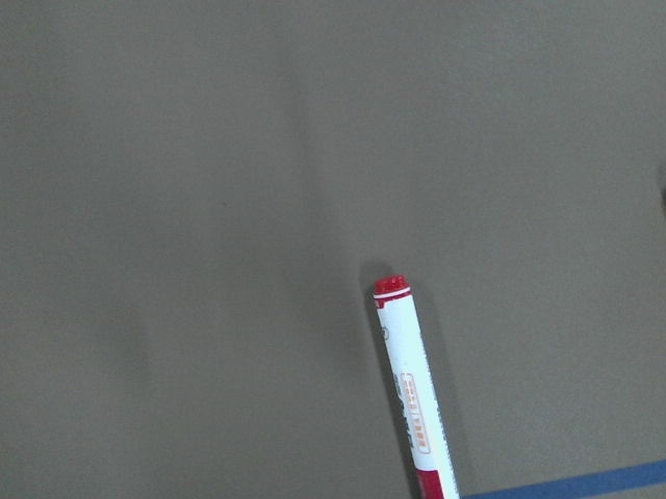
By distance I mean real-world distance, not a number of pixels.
What's the spatial distance between the spot at pixel (194, 292) and the spot at pixel (465, 248)?
=> 12.4 cm
I want to know how far the spot at pixel (465, 248) is from the camera.
=> 22.0 cm
distance from camera to the spot at pixel (472, 390)?
=> 22.1 cm
How far apart, point to point, are the spot at pixel (435, 177) and the spot at pixel (100, 247)?
=> 15.3 cm
distance from camera to the spot at pixel (194, 292)?
=> 21.5 cm
How far apart are the spot at pixel (44, 61) and the spot at pixel (472, 390) in real space, point to point?
=> 24.0 cm
At what distance from the camera does the spot at pixel (31, 482) appear?
=> 21.3 cm
